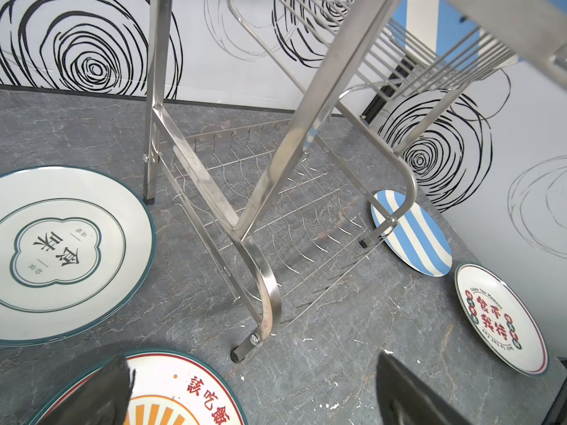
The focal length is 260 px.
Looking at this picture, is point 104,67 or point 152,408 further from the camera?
point 104,67

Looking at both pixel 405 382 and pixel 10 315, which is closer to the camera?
pixel 405 382

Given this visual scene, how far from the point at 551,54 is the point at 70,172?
41.1 centimetres

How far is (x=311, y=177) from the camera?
563 mm

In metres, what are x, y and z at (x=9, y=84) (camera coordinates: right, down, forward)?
(-0.442, -0.193, 0.378)

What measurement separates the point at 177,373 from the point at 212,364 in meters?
0.04

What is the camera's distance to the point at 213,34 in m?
0.49

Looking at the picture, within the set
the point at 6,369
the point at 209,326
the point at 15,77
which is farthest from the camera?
the point at 15,77

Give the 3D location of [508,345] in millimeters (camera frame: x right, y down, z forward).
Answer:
(413, 232, 535)

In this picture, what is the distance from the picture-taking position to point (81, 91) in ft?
1.42

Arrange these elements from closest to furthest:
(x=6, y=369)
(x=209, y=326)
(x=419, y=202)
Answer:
(x=6, y=369) < (x=209, y=326) < (x=419, y=202)

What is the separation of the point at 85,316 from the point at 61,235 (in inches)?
3.95

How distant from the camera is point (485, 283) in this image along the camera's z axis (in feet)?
2.00

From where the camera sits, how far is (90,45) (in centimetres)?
40.6

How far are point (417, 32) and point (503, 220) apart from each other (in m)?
0.57

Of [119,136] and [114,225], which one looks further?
[119,136]

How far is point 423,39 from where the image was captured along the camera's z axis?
29.8cm

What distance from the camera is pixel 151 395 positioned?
239mm

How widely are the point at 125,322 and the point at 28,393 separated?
88 millimetres

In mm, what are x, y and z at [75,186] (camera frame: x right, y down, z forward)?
(-263, -30, 305)

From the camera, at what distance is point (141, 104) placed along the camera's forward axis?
45.8cm

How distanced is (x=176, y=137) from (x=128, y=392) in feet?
0.67

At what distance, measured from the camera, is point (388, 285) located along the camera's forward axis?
0.49 m
